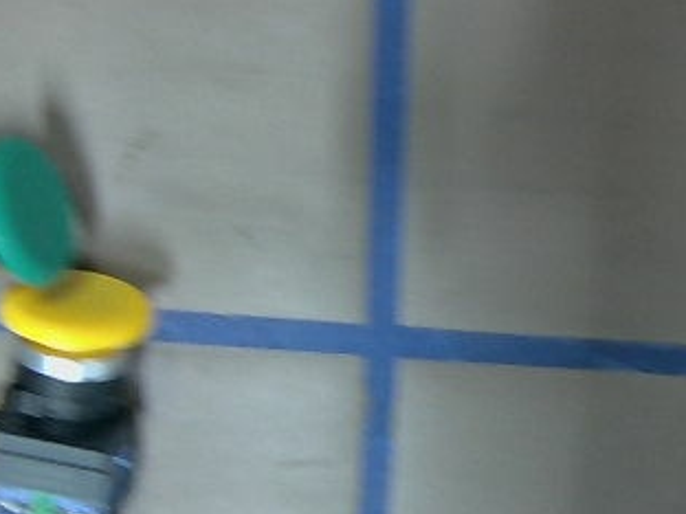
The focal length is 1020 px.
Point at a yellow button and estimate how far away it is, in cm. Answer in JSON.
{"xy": [91, 315], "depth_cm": 27.6}
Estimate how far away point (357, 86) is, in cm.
27.2
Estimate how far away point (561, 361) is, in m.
0.293
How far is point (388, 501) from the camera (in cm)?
29.9
